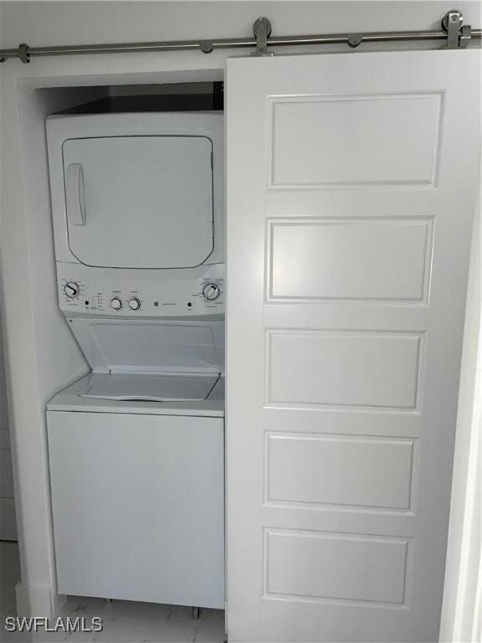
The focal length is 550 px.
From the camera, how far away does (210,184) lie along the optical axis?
196 centimetres

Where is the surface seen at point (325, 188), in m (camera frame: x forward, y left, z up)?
(1.67, -0.26, 0.41)

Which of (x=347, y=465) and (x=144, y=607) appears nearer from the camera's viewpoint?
(x=347, y=465)

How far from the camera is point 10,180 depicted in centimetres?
186

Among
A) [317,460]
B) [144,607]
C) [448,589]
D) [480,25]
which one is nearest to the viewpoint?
[448,589]

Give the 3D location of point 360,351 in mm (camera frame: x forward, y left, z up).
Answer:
(1740, -380, -95)

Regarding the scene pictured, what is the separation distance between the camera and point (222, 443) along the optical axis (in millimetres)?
1968

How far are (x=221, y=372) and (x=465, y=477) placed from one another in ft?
4.45

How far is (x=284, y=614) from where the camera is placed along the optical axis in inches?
77.4

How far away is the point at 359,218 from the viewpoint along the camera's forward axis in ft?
5.49

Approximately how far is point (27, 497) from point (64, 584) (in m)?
0.39

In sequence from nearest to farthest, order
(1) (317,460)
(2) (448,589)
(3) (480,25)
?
1. (2) (448,589)
2. (3) (480,25)
3. (1) (317,460)

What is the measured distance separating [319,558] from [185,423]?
661 millimetres

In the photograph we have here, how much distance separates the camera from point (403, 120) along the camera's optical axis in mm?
1604

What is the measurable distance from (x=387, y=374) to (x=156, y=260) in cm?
93

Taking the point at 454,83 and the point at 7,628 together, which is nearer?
the point at 454,83

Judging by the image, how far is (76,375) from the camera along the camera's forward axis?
2260mm

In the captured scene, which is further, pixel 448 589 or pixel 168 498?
pixel 168 498

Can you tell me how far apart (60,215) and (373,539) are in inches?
63.1

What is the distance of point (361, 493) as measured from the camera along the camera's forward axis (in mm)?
1830

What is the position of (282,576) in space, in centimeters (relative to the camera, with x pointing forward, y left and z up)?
(194, -15, -90)

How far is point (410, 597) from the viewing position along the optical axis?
6.16ft

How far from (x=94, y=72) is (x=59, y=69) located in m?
0.12
